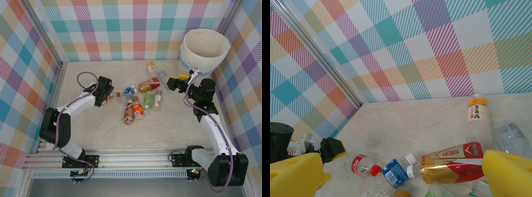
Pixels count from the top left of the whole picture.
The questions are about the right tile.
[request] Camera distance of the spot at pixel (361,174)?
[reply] roughly 473 mm
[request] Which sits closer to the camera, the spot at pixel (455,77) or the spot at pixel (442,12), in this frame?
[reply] the spot at pixel (442,12)
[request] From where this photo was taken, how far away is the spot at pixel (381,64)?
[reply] roughly 695 mm
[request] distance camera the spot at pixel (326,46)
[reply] roughly 794 mm
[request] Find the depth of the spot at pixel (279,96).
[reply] roughly 713 mm
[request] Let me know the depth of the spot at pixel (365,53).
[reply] roughly 695 mm
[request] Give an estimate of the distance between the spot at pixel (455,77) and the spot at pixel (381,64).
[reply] roughly 312 mm
